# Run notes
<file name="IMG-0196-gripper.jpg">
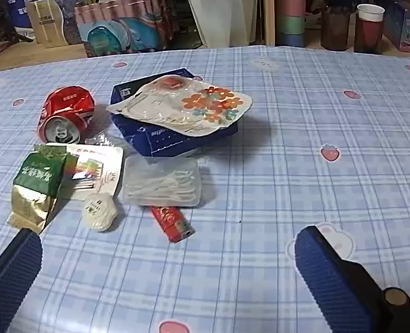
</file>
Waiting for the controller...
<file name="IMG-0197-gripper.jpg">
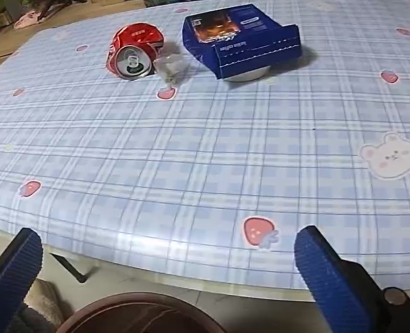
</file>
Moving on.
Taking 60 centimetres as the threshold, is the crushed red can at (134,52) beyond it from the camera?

No.

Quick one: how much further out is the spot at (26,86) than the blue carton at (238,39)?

Relative to the blue carton at (238,39), the spot at (26,86) is further back by 17.5 centimetres.

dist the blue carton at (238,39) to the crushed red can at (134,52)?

The actual distance between the blue carton at (238,39) and the crushed red can at (134,52) is close to 15.5 centimetres.

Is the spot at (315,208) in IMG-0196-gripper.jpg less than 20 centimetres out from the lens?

No.

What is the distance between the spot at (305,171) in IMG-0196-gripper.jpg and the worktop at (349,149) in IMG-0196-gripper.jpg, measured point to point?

The vector from the spot at (305,171) in IMG-0196-gripper.jpg to the worktop at (349,149) in IMG-0196-gripper.jpg has a length of 7.7 centimetres.

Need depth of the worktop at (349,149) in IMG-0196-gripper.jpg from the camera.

The distance between the lens and the worktop at (349,149) in IMG-0196-gripper.jpg is 37.7 centimetres.

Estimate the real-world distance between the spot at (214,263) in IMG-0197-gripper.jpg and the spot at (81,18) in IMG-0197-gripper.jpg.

A string stretched from the spot at (214,263) in IMG-0197-gripper.jpg to the spot at (81,18) in IMG-0197-gripper.jpg would measure 88.6 centimetres.

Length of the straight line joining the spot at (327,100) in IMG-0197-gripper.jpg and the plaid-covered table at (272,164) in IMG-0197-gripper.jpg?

The Euclidean distance from the spot at (327,100) in IMG-0197-gripper.jpg to the plaid-covered table at (272,164) in IMG-0197-gripper.jpg measures 11.5 centimetres.

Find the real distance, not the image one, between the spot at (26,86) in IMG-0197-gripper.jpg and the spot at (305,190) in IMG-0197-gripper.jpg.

The 3D distance between the spot at (26,86) in IMG-0197-gripper.jpg and the spot at (305,190) in IMG-0197-gripper.jpg comes to 52.4 centimetres.

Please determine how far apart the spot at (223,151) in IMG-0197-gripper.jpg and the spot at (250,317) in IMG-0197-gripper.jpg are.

The real-world distance between the spot at (223,151) in IMG-0197-gripper.jpg and the spot at (250,317) in IMG-0197-gripper.jpg is approximately 47.9 centimetres.

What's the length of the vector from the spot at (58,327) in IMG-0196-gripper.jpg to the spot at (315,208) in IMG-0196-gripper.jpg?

The vector from the spot at (58,327) in IMG-0196-gripper.jpg to the spot at (315,208) in IMG-0196-gripper.jpg has a length of 27.5 centimetres.

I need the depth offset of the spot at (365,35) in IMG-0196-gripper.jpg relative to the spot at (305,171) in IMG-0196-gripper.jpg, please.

Along the viewing axis, the spot at (365,35) in IMG-0196-gripper.jpg lies beyond the spot at (305,171) in IMG-0196-gripper.jpg by 24.3 centimetres.

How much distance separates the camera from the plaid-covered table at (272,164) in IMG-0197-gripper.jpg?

The range from the camera to the plaid-covered table at (272,164) in IMG-0197-gripper.jpg is 29.4 centimetres.

